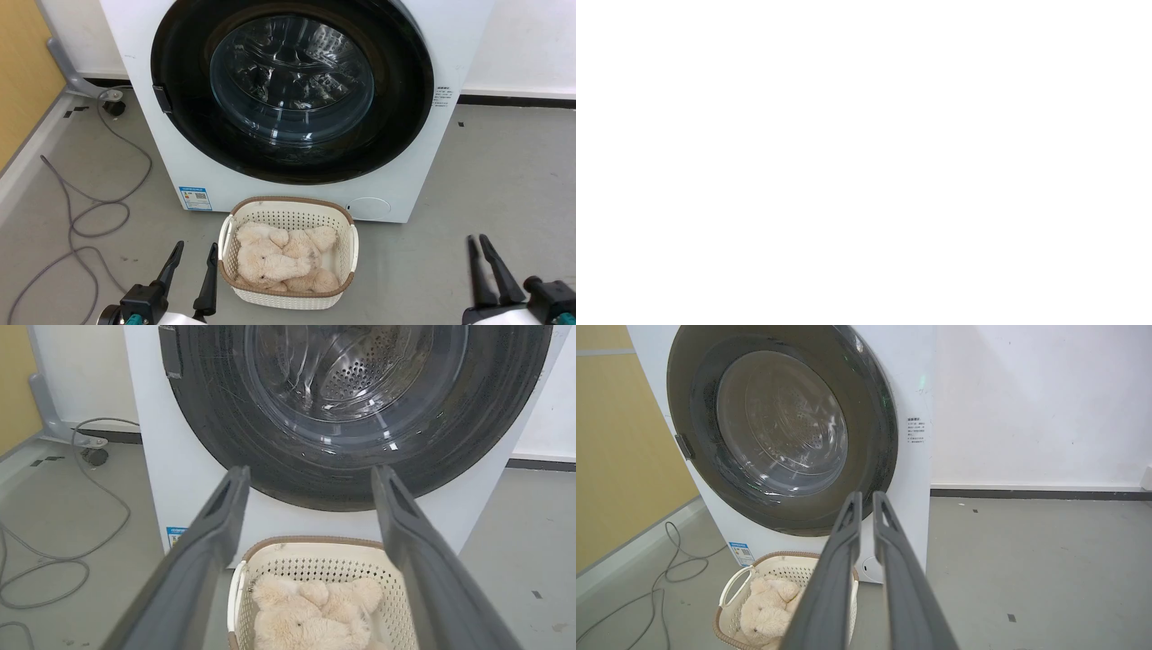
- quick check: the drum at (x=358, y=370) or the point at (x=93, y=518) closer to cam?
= drum at (x=358, y=370)
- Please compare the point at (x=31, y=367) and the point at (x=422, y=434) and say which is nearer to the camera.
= point at (x=422, y=434)
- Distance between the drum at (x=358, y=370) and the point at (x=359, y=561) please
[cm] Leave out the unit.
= 35.0
